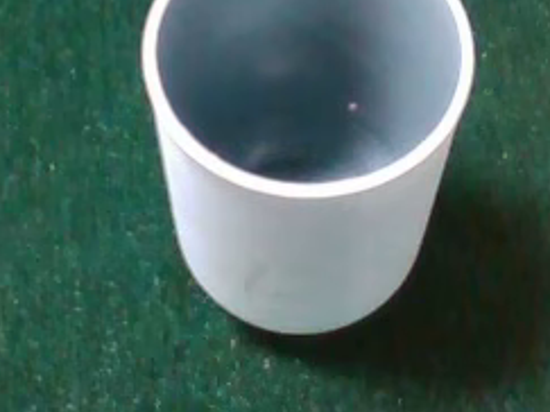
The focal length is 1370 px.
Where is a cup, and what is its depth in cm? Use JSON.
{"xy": [306, 121], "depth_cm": 38.0}
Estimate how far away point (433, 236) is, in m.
0.385
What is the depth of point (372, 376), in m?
0.364
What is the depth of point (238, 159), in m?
0.379
